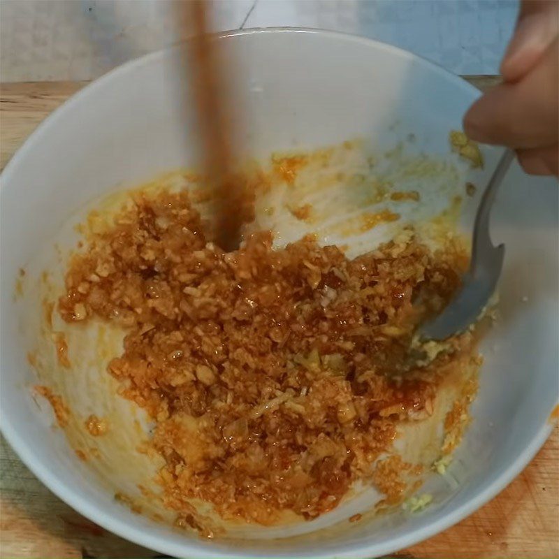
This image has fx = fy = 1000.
Q: Find the depth of the metal spoon. Use centimeters.
A: 43.0 cm
Q: What distance separates point (43, 68) from the camera in centimeters?
A: 51.2 cm
Q: Can you tell if point (295, 53) is more than 100 cm away from the camera? (yes/no)
A: no
Q: So is point (379, 348) further from the camera than 30 cm, would you say? (yes/no)
A: yes
Q: What's the camera's distance to point (383, 430) in centimeters?
A: 43.9 cm
Q: Now find how far the metal spoon located at (476, 271) is from point (43, 68). Use centimeters.
A: 24.4 cm
